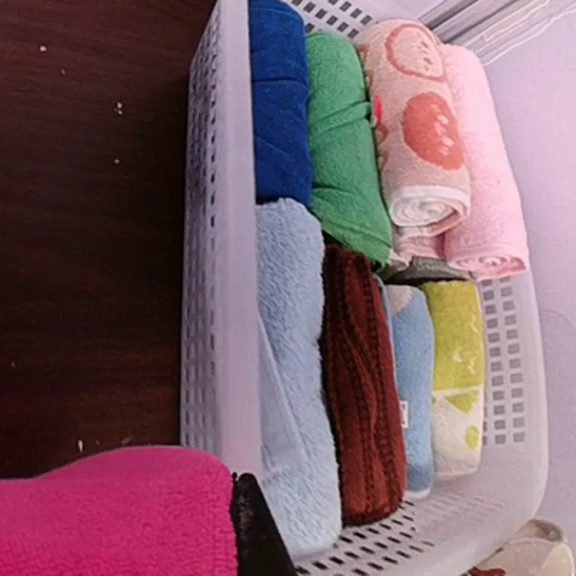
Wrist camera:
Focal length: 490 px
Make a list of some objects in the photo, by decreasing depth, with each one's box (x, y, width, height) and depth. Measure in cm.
- light pink towel: [394, 229, 51, 37]; 28.8 cm
- yellow green towel: [422, 282, 64, 198]; 26.9 cm
- light blue towel: [387, 284, 48, 215]; 26.8 cm
- light pink towel: [442, 46, 87, 234]; 26.0 cm
- green towel: [307, 31, 86, 233]; 25.1 cm
- light pink towel: [359, 20, 111, 216]; 24.8 cm
- dark brown towel: [322, 246, 84, 279]; 20.7 cm
- light blue towel: [256, 199, 86, 360]; 16.8 cm

